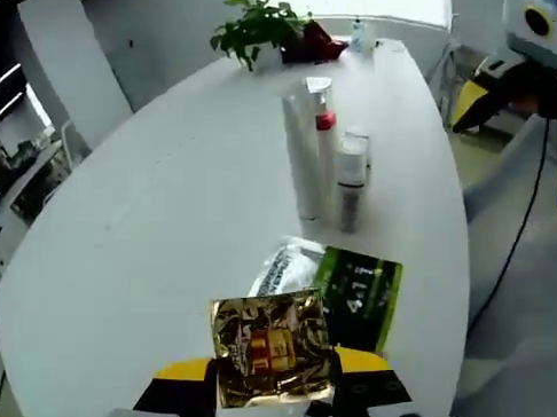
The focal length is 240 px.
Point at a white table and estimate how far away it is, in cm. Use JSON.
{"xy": [156, 219], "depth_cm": 39.7}
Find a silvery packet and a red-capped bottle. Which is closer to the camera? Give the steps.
Silvery packet: pixel (285, 267), depth ≈ 28.3 cm
Red-capped bottle: pixel (327, 155), depth ≈ 25.0 cm
Compare the depths: 25.0 < 28.3
Answer: red-capped bottle
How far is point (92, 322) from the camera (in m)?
0.30
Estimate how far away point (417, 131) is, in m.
0.39
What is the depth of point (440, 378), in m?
0.17
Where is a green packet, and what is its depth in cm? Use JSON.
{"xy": [359, 299], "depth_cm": 24.0}
